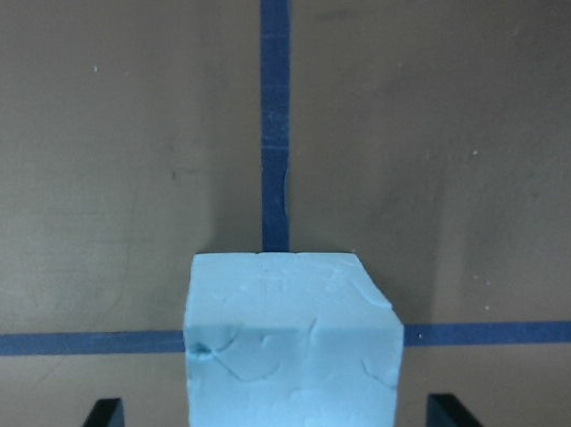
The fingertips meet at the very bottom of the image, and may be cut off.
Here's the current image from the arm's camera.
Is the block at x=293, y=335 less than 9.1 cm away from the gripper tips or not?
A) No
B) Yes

B) Yes

